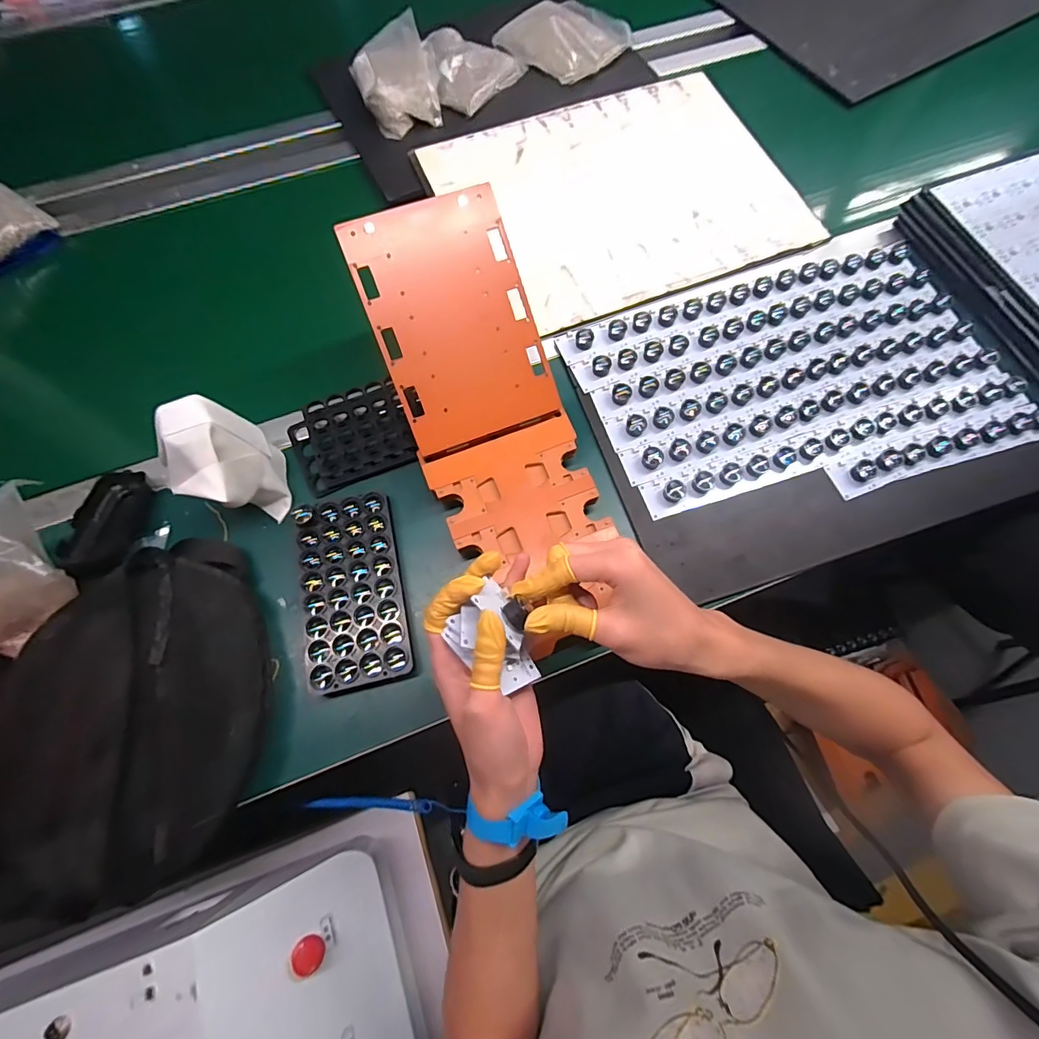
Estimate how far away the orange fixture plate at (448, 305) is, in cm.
47.9
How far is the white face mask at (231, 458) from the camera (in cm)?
47.3
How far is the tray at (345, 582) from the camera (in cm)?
47.9
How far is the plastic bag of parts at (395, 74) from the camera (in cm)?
70.8
